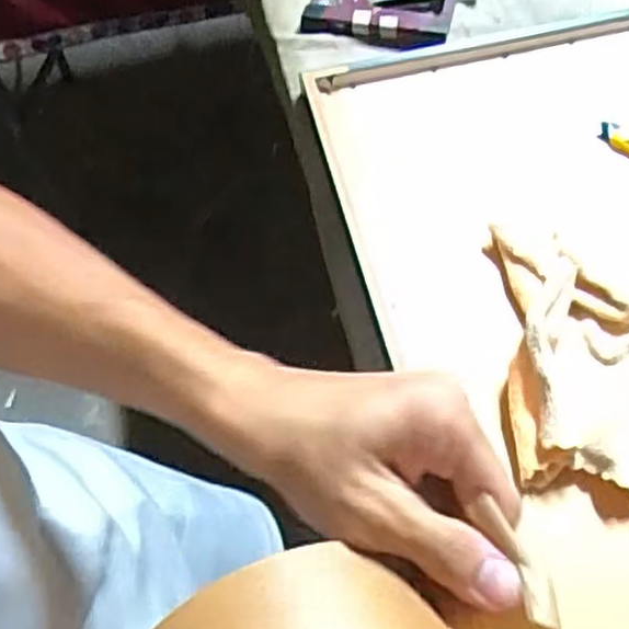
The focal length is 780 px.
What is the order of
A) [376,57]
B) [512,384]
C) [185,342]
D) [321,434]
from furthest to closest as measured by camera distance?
[376,57] → [512,384] → [185,342] → [321,434]

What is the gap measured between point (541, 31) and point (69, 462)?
634 millimetres

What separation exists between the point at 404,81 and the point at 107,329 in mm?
551

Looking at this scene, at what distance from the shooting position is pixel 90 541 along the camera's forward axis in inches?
16.63

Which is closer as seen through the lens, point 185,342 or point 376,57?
point 185,342

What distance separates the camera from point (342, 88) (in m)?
0.768

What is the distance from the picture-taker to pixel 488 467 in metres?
0.266

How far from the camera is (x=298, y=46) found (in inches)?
32.14

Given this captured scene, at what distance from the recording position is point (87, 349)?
31.6 centimetres

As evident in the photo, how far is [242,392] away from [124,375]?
0.165 ft

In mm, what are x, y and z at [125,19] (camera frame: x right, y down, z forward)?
(-261, -408, 1052)

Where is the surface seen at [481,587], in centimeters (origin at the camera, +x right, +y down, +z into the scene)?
(5.4, 8.6, 25.8)

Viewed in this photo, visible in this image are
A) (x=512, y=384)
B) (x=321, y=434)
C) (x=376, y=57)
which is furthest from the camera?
(x=376, y=57)

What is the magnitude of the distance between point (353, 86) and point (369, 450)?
0.573m

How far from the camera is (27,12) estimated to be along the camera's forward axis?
39.83 inches

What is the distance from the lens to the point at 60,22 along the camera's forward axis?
3.411 ft

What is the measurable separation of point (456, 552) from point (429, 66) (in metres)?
0.617

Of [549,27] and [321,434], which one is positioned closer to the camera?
[321,434]

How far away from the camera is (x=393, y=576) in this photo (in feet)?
0.867

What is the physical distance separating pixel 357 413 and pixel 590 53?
2.140ft

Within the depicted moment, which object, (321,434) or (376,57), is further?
(376,57)

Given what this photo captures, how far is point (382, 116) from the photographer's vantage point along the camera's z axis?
787mm

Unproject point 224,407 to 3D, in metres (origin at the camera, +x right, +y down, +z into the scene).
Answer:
(-0.032, 0.032, 0.288)
